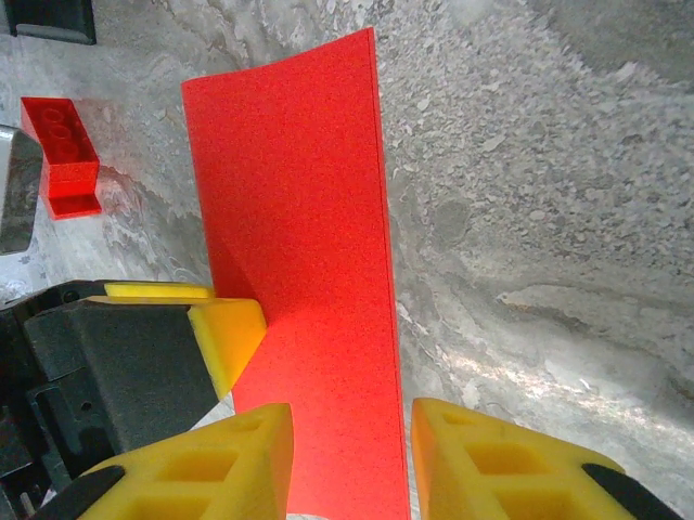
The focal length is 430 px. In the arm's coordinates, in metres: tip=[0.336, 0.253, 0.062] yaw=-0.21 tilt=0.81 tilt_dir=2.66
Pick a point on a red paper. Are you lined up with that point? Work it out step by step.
Red paper: at (287, 146)
Spot straight below the gripper: (461, 352)
Error right in the image: about -0.070 m
Error up in the image: about 0.061 m
Image right, in the arm's axes = (cos(yaw), sin(yaw)) = (cos(-0.21), sin(-0.21)) = (0.978, -0.208)
Image up, in the arm's axes = (-sin(yaw), cos(yaw)) = (0.208, 0.978)
Move = error right * image right + error up * image up = -0.070 * (0.978, -0.208) + 0.061 * (0.208, 0.978) = (-0.056, 0.074) m
Target = tip + move = (0.336, 0.253) + (-0.056, 0.074) = (0.280, 0.327) m
Length of the move = sqrt((-0.056)^2 + 0.074^2) = 0.093 m
Lined up (within 0.02 m)? 0.093 >= 0.02, so no
